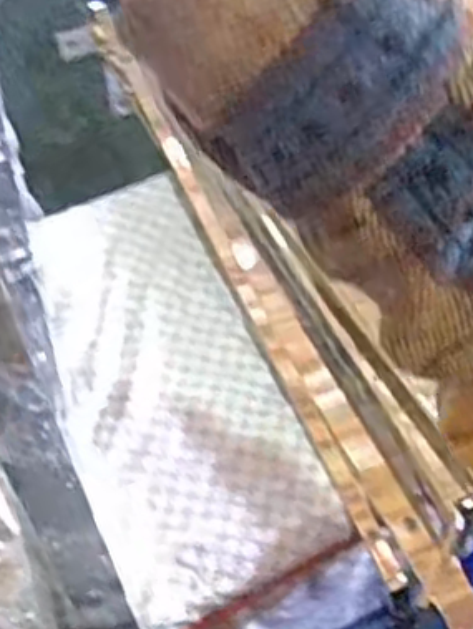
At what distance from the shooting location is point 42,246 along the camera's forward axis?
0.915 metres

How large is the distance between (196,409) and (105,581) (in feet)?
0.831

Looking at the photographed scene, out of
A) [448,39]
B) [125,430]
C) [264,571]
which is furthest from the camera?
[125,430]

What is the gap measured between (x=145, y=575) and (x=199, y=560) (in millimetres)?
39

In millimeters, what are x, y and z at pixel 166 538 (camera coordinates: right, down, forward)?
(-50, 161, 724)

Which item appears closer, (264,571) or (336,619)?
(264,571)

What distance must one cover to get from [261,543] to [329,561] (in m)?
0.068

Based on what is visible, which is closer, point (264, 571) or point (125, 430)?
point (264, 571)

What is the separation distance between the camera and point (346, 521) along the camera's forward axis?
2.397 feet

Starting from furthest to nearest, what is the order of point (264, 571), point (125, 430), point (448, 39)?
point (125, 430) > point (264, 571) > point (448, 39)

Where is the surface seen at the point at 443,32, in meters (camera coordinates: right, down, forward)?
(0.045, -0.061, 0.222)

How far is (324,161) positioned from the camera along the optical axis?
23.9cm

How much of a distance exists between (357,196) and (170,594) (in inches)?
19.98

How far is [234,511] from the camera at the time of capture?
2.405 feet

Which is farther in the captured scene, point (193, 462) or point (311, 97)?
point (193, 462)

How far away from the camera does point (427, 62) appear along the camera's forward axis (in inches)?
8.85

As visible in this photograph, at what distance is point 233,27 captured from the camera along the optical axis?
21.9 centimetres

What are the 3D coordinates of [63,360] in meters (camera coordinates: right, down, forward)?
(-0.140, 0.038, 0.831)

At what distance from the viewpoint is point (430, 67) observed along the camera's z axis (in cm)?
22.5

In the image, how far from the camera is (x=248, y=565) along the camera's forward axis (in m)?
0.711

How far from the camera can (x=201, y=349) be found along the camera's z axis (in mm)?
842

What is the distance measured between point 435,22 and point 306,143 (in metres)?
0.039
